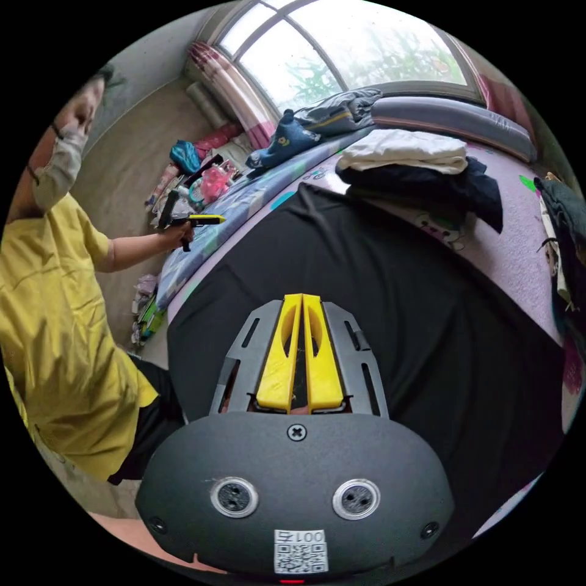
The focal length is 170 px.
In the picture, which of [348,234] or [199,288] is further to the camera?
[199,288]

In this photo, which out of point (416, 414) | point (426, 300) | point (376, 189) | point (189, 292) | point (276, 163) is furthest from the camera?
point (276, 163)

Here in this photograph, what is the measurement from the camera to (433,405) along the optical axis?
15.5 centimetres

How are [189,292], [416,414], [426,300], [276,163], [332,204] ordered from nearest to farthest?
[416,414], [426,300], [332,204], [189,292], [276,163]

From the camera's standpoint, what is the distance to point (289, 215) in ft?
1.78

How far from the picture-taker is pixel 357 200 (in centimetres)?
41.5

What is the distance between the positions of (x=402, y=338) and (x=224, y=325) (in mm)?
389

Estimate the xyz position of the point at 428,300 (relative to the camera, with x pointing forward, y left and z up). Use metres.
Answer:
(0.224, -0.212, -0.001)

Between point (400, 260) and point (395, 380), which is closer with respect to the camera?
point (395, 380)

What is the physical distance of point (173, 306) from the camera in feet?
2.24

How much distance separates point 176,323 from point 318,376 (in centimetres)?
66.9

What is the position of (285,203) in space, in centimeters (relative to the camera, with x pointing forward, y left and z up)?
(61.0, 3.5, 37.2)

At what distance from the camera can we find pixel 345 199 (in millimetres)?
444

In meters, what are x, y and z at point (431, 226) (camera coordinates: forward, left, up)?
(0.279, -0.293, 0.155)

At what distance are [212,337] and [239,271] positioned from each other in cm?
20.7

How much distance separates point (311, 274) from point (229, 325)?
0.23 meters

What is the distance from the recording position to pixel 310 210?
502mm

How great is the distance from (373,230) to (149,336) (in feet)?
12.95

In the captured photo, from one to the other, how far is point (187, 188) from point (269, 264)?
1.84 m

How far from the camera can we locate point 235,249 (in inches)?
23.55

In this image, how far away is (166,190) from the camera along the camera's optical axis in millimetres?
1641

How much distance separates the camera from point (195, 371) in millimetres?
381

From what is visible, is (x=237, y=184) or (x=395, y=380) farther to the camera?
(x=237, y=184)
